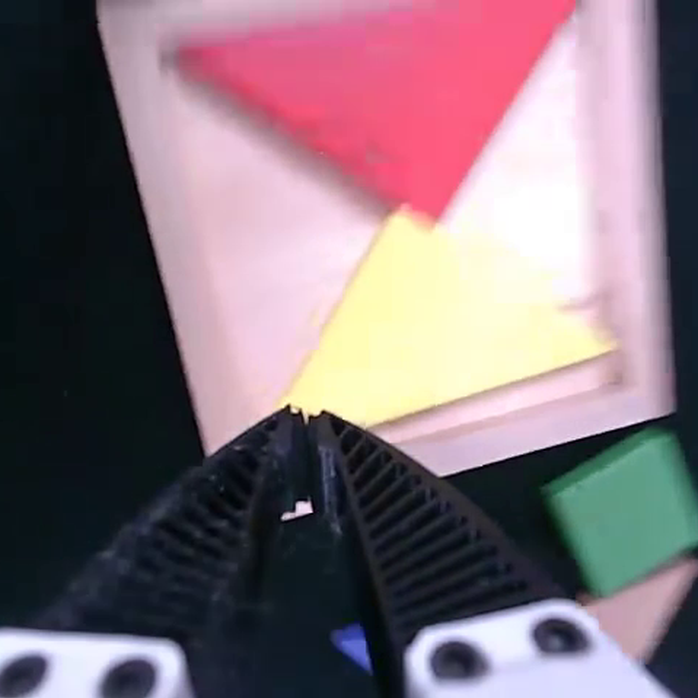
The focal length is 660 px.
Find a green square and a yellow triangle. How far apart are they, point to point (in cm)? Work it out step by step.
Green square: pixel (628, 512), depth ≈ 18.4 cm
Yellow triangle: pixel (446, 335), depth ≈ 17.8 cm
Offset in the image plane ≈ 7.1 cm
Depth offset = 18.4 - 17.8 = 0.6 cm
Straight-line distance = √(offset in the image plane² + depth offset²) = √(7.1² + 0.6²) = 7.1 cm
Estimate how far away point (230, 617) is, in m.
0.086
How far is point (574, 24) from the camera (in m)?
0.172
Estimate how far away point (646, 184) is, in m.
0.182
